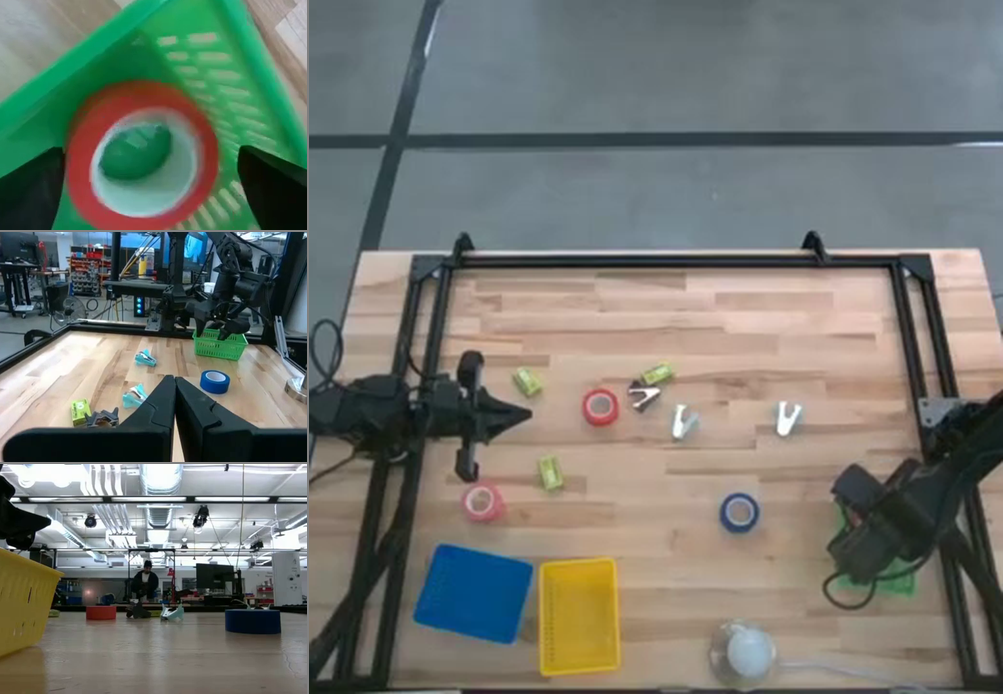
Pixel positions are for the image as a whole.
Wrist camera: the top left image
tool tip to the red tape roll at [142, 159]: 2.8 cm
